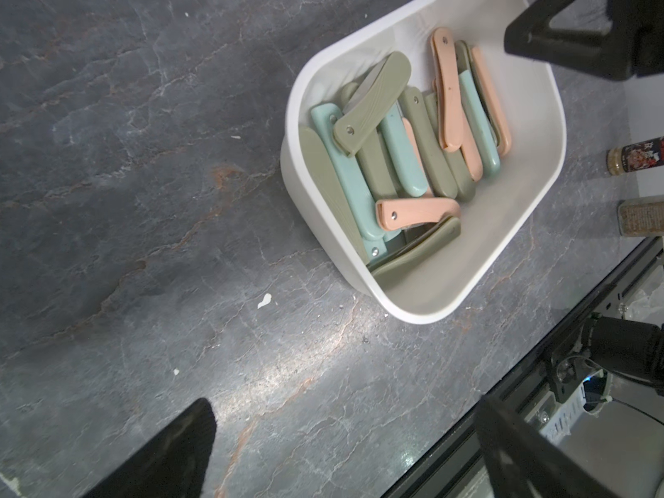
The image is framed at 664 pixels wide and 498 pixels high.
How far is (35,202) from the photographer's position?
0.149 m

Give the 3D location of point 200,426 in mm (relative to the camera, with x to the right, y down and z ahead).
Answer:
(-40, 51, 87)

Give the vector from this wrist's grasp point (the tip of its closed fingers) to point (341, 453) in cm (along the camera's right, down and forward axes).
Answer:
(0.4, 10.0, 12.4)

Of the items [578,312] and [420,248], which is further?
[578,312]

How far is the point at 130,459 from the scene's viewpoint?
0.069 m

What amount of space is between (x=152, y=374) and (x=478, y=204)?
279mm

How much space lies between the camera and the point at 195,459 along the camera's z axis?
84 mm

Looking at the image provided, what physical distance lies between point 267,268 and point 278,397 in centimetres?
8.6

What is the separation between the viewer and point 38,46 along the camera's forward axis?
15.0cm

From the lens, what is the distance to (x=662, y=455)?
47.8 cm

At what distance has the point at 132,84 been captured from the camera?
0.545 ft

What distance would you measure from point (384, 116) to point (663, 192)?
557mm

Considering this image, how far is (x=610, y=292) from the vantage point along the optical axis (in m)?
0.389

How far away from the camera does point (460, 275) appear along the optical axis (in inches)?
7.70

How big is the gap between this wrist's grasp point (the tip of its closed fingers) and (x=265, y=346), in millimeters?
113

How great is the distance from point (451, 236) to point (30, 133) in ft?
0.887

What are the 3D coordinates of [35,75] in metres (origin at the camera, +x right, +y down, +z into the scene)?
(-0.151, -0.083, 0.149)

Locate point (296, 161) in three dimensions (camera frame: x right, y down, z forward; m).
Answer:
(-0.017, -0.040, 0.138)

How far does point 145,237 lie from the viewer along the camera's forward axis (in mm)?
168

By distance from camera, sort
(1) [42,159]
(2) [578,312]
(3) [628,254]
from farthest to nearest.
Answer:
(3) [628,254]
(2) [578,312]
(1) [42,159]

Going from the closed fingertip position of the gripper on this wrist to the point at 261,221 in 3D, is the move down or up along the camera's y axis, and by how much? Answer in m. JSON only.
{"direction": "up", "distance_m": 0.069}

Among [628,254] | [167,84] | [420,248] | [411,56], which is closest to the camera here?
[167,84]

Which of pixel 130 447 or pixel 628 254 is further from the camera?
pixel 628 254

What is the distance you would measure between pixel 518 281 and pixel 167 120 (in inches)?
14.30

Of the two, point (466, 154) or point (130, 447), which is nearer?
point (130, 447)

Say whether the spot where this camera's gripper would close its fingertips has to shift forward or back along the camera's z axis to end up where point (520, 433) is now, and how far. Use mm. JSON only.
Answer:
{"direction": "back", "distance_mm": 24}

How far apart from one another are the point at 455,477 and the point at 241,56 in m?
0.385
